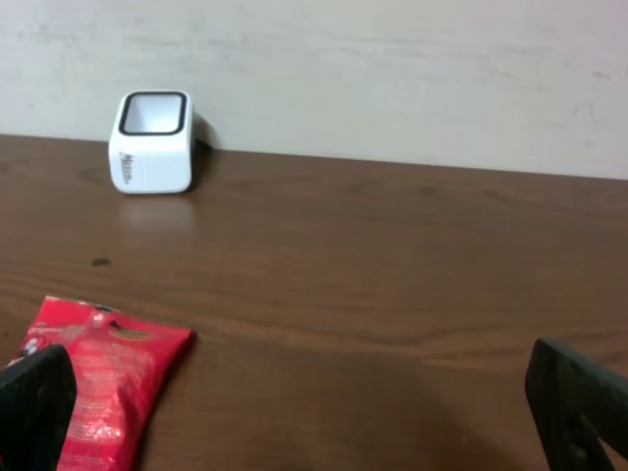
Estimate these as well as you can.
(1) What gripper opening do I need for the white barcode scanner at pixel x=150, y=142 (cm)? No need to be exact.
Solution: 9
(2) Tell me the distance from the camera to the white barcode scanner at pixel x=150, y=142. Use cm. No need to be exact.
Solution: 48
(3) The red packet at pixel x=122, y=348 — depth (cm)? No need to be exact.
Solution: 27
